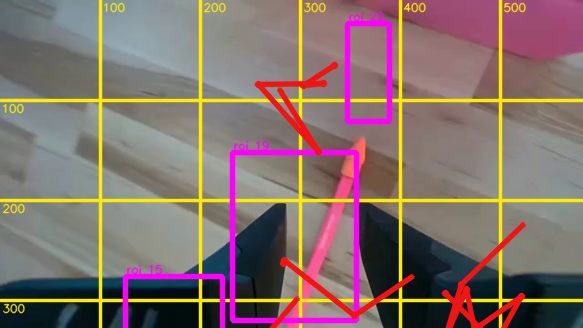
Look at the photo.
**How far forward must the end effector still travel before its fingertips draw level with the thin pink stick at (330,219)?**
Around 0.068 meters to go.

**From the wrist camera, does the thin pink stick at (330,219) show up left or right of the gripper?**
That's right.

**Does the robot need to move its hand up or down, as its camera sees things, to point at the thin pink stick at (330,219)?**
Needs to go down.

